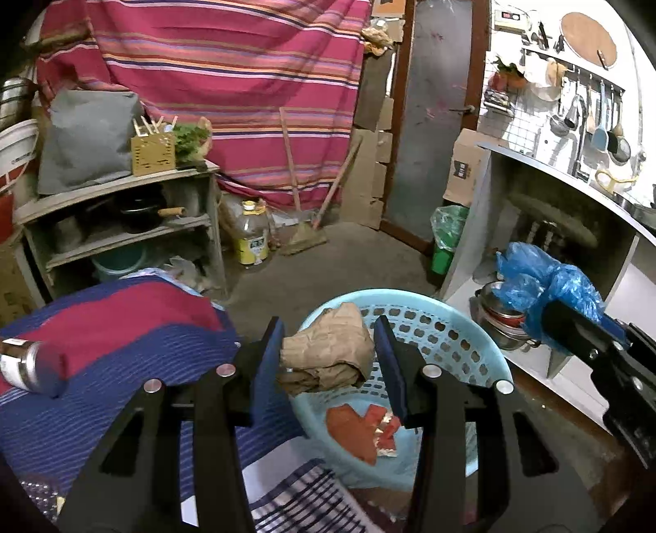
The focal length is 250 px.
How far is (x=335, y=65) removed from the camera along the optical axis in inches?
47.18

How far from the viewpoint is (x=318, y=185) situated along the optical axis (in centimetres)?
156.1

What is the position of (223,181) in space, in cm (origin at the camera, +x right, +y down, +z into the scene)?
(-53.1, -40.8, 117.1)

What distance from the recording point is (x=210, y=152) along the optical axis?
105.2 centimetres

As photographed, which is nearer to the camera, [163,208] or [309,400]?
[309,400]

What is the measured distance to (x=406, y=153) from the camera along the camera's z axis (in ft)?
4.815

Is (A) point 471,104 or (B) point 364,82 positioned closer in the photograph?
(A) point 471,104

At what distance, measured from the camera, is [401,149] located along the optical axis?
58.34 inches

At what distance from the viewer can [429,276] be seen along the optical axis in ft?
4.489

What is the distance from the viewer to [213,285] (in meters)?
1.042

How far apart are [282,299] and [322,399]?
0.737 m

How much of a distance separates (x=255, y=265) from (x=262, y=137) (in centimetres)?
68.6

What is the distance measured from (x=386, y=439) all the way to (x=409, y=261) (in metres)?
1.254

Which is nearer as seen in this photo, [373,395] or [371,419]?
[371,419]

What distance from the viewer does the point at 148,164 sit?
62.6 centimetres

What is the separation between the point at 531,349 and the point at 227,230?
144.0cm

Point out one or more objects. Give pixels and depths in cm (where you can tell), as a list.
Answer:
- light blue perforated basket (451,340): 31.7 cm
- green bin (446,242): 100.5 cm
- oil bottle (250,238): 114.6 cm
- metal can (29,364)

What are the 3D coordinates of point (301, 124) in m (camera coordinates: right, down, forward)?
(-0.150, -0.790, 1.312)
